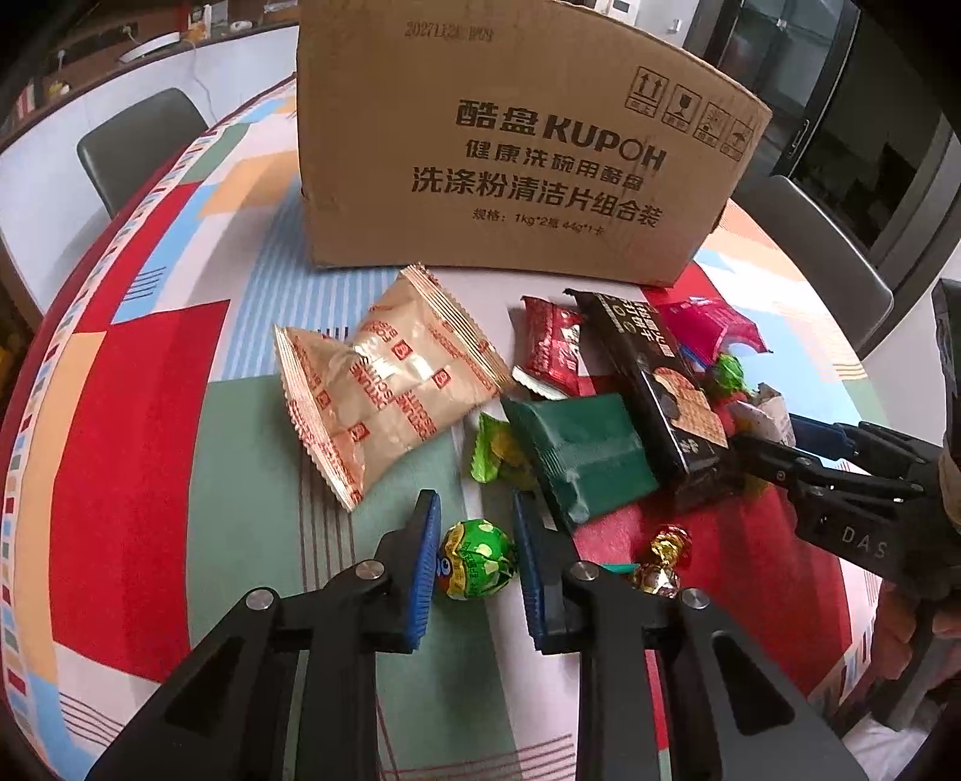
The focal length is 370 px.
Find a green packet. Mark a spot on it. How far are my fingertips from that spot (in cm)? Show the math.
Where the fingertips would meet: pixel (475, 505), depth: about 13.1 cm
Green packet: pixel (582, 446), depth: about 12.4 cm
Ahead = object depth - fingertip depth = 12.4 - 13.1 = -0.7 cm
Right of the fingertips: about 3.7 cm
Down from the fingertips: about -2.2 cm
Distance = sqrt(ahead^2 + right^2 + down^2) = sqrt((-0.7)^2 + 3.7^2 + (-2.2)^2) = 4.4 cm
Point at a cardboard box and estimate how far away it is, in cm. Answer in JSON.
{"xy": [495, 134], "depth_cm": 12.5}
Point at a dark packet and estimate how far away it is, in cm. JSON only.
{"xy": [685, 443], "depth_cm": 13.2}
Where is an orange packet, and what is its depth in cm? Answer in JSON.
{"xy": [418, 364], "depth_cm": 12.1}
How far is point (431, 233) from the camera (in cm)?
16.8
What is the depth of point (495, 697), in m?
0.095
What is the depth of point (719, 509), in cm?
14.5
